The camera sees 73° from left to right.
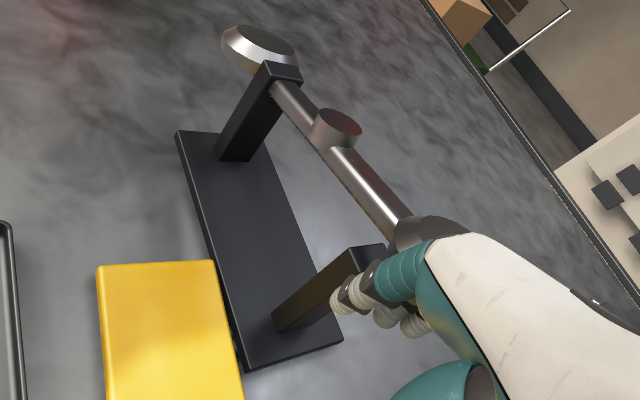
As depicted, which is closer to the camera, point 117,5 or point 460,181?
point 117,5

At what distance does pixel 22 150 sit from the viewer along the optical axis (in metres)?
0.341

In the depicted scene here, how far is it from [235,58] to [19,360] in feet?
0.871

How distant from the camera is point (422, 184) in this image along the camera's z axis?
0.645 metres

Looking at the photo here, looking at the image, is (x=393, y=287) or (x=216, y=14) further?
(x=216, y=14)

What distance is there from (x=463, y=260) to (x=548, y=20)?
545.3cm

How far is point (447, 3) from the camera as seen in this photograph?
2084 millimetres

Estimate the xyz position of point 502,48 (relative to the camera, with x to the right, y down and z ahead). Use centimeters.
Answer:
(211.1, -175.2, 498.4)

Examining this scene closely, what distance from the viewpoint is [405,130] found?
0.713 metres

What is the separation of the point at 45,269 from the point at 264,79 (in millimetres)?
217

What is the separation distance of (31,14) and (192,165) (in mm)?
221

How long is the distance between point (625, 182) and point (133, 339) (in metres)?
1.643

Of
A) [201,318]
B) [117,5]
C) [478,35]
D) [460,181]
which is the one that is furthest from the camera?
[478,35]

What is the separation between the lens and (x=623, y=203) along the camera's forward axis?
4.822 feet

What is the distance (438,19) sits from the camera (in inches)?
44.97

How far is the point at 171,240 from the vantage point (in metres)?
0.368

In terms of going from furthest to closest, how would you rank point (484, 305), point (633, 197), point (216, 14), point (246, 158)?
1. point (633, 197)
2. point (216, 14)
3. point (246, 158)
4. point (484, 305)

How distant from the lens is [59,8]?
1.471 feet

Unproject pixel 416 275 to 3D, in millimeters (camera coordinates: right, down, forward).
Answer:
(33, 26, 147)

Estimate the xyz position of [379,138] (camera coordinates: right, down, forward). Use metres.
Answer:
(0.090, -0.093, 0.653)

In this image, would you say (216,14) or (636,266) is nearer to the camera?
(216,14)

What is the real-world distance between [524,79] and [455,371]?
5397 mm

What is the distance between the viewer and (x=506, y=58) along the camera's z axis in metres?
2.393
